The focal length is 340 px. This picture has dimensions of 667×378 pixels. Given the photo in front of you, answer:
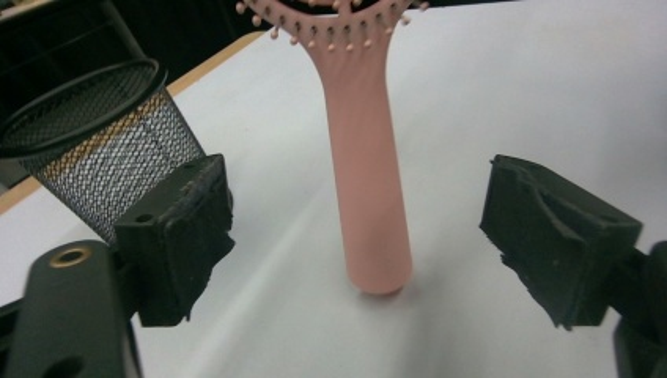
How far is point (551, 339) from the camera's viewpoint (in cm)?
13.8

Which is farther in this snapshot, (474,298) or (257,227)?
(257,227)

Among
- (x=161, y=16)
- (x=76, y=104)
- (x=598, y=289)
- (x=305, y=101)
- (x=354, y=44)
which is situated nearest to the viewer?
(x=598, y=289)

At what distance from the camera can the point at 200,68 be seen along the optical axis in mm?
532

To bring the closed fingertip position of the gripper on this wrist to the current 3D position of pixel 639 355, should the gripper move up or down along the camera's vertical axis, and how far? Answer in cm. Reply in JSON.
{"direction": "down", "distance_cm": 2.9}

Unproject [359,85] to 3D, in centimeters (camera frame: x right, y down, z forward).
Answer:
(0.9, -3.7, 12.1)

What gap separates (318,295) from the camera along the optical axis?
0.578ft

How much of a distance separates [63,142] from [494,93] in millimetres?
281

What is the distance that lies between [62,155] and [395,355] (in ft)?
0.58

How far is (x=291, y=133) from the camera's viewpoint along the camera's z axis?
0.29 m

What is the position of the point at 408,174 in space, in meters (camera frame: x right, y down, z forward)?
(0.049, -0.010, 0.226)

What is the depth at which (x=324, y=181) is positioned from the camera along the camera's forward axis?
0.24m

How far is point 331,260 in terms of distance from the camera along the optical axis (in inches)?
7.49

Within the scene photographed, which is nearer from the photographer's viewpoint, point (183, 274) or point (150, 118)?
point (183, 274)

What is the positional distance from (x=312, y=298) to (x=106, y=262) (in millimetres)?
122

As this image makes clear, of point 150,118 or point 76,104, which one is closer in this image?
point 150,118

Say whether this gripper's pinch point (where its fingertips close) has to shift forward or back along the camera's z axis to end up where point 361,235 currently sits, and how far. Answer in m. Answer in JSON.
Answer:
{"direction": "forward", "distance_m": 0.033}

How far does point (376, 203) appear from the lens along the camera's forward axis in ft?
0.45

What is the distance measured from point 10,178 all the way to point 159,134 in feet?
5.19

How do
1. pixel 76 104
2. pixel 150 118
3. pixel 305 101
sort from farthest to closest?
pixel 305 101, pixel 76 104, pixel 150 118

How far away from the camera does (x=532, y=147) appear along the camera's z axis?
219 millimetres

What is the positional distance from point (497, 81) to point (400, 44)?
13.2 centimetres

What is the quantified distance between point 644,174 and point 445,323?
5.58 inches

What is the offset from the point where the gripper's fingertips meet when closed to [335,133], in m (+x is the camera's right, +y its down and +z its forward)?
(-0.009, -0.023, 0.020)

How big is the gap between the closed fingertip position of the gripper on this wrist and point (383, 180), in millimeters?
26

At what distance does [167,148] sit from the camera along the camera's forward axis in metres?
0.19

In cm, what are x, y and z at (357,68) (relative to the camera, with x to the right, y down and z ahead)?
(0.8, -4.2, 11.8)
